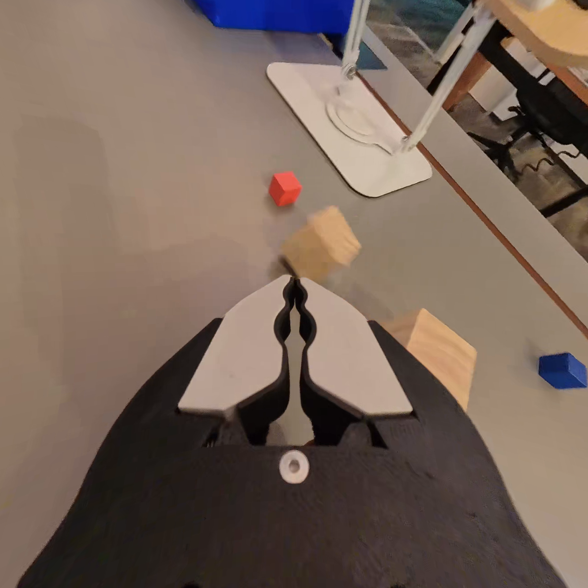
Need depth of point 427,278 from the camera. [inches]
10.4 inches.

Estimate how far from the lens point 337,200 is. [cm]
26.3 centimetres.

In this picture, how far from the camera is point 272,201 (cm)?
23.1 centimetres.

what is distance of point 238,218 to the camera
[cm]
21.1 centimetres.

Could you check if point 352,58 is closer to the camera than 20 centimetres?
No.

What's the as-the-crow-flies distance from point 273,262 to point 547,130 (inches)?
95.5 inches.

